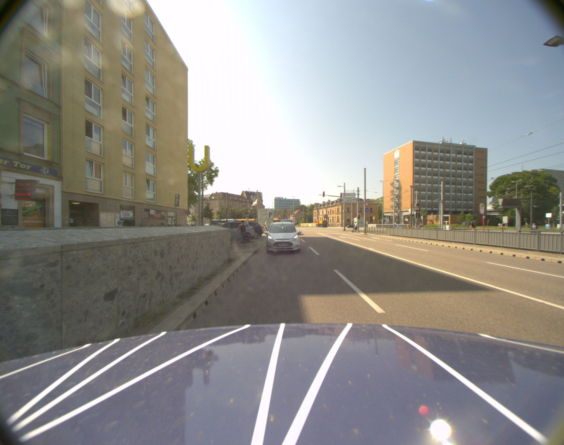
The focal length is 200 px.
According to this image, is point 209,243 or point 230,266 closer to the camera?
point 209,243

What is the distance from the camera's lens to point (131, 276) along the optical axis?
8.72 feet

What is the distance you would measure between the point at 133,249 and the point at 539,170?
113m

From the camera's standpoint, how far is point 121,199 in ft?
52.8

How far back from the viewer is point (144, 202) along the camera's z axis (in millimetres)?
18726

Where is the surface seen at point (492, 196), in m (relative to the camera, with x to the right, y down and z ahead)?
(81.60, -11.16, 77.02)

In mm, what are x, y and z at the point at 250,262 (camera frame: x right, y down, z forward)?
(-1365, 1585, 8344)

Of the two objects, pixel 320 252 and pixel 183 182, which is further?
pixel 183 182

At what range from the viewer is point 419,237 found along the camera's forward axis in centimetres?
1638

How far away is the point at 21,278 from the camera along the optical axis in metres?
1.56

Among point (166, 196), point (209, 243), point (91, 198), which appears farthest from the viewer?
point (166, 196)

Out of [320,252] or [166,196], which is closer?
[320,252]

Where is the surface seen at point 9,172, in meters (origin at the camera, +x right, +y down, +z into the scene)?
(-13.13, -2.50, 9.52)

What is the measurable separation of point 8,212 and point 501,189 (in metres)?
109

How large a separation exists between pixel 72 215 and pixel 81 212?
975mm

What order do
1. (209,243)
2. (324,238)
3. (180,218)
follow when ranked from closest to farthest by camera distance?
(209,243) < (324,238) < (180,218)

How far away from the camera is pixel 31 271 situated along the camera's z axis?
5.34ft

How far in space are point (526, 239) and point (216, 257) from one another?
537 inches

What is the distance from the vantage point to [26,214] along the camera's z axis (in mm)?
10468

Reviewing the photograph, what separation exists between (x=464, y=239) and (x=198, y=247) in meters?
15.3

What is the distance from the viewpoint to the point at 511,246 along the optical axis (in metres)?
9.75

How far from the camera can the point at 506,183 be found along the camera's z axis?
70.1 metres

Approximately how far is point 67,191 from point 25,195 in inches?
111
